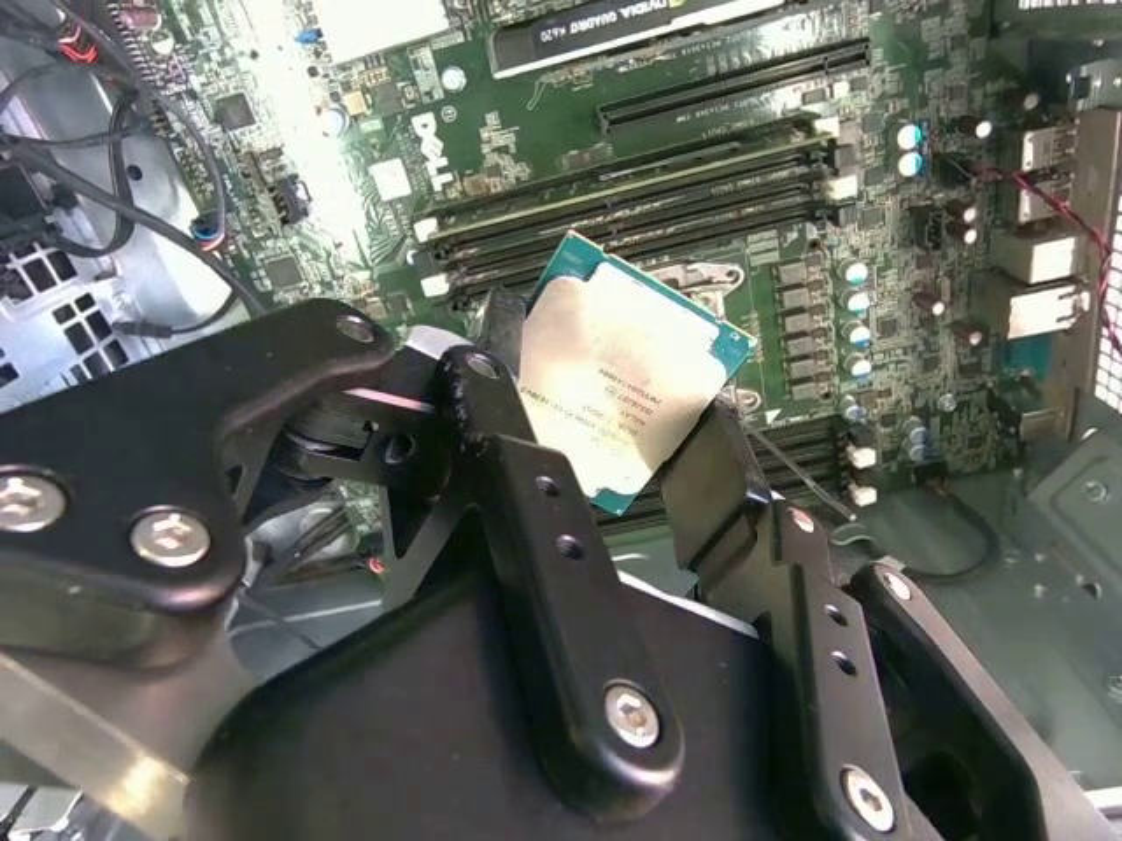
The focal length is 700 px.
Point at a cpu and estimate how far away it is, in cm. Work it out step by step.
Pixel: (621, 370)
Opposite edges: (528, 305), (687, 432)
Apparent span = √((687 - 528)² + (432 - 305)²) = 203 px
Real span ≈ 4.3 cm
Distance = focal length · real span / apparent span = 700 · 4.3 / 203 = 14.8 cm
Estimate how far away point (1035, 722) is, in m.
0.211
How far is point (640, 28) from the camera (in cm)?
16.9
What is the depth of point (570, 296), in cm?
13.5
